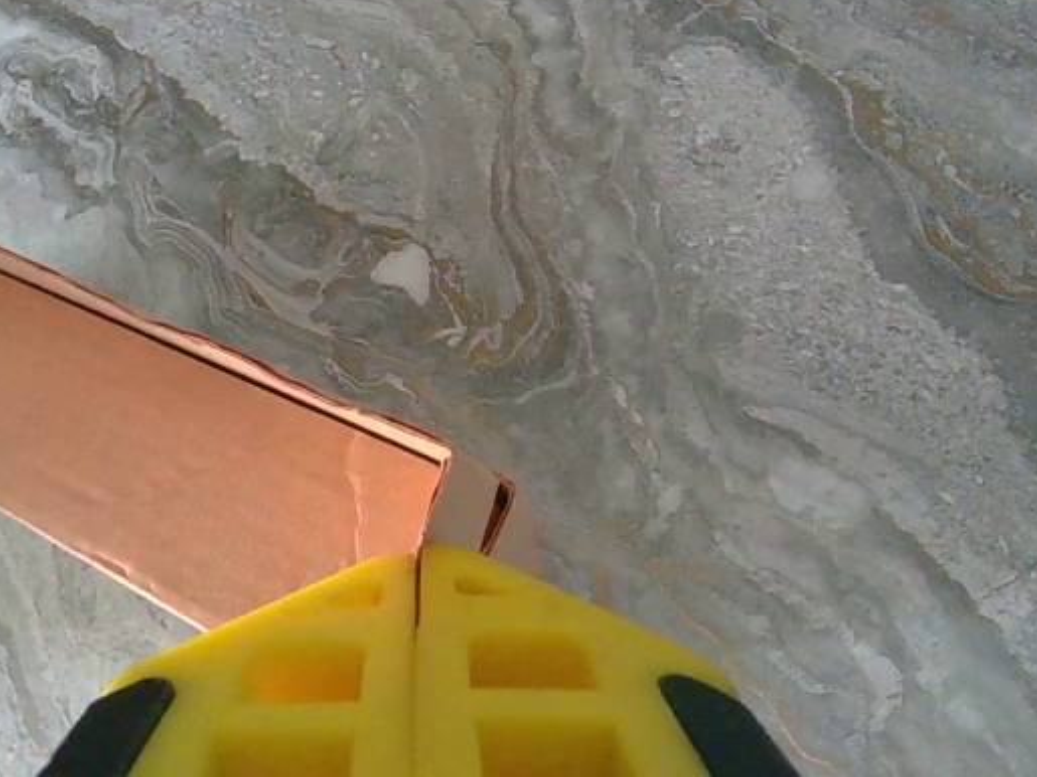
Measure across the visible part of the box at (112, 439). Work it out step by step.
Physical size ≈ 4.2 cm
Opposite edges: (65, 548), (163, 325)
Size in the image = √((163 - 65)² + (548 - 325)²) = 244 px
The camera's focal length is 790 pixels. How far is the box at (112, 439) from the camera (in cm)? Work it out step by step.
Depth = focal length × physical size / size in the image = 790 × 4.2 / 244 = 13.6 cm
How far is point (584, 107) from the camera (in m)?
0.27
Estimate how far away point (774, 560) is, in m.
0.20
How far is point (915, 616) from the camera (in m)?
0.19
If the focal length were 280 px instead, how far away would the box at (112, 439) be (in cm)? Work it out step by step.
Depth = focal length × physical size / size in the image = 280 × 4.2 / 244 = 4.8 cm
